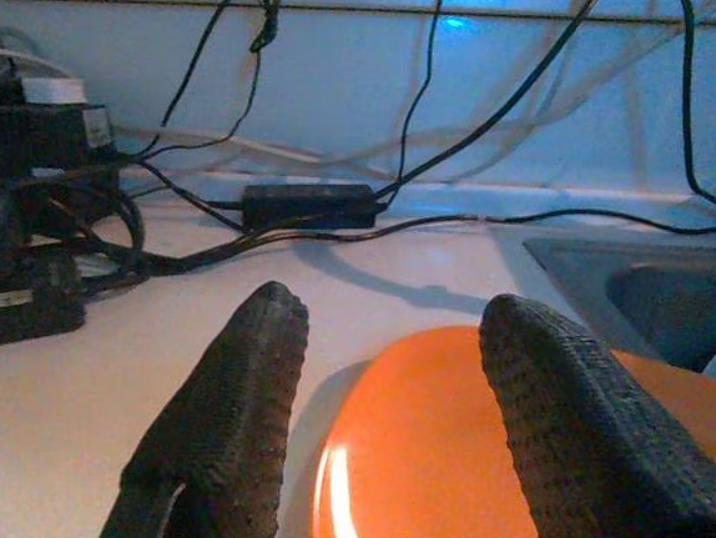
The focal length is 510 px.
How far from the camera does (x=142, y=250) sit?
426mm

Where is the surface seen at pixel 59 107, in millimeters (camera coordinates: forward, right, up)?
(445, -265, 142)

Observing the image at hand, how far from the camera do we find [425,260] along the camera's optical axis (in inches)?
17.79

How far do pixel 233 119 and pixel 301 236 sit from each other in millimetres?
156

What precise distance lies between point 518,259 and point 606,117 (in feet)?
0.615

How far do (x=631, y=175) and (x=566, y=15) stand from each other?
18.7cm

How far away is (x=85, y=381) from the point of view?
260mm

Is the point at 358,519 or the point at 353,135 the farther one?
the point at 353,135

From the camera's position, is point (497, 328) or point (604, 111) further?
point (604, 111)

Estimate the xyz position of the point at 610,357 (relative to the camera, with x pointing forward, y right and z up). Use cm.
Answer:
(7.3, 3.6, -1.3)

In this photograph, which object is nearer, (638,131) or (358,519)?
(358,519)

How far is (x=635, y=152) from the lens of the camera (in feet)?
1.767

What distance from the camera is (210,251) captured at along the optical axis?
16.44 inches

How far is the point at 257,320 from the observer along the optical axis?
8.2 centimetres

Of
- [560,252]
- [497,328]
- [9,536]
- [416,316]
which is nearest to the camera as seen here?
[497,328]

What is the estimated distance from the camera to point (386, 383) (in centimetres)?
23.5

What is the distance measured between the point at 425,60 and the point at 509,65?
0.081 metres

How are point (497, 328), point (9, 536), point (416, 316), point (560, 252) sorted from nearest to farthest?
point (497, 328) < point (9, 536) < point (416, 316) < point (560, 252)

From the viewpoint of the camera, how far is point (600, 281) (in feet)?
1.488

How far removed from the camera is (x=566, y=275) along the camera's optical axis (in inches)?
17.70

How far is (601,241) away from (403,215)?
0.682 ft

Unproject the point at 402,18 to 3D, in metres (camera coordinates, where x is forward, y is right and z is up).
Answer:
(0.481, 0.041, 0.235)

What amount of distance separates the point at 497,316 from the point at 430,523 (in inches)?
4.77
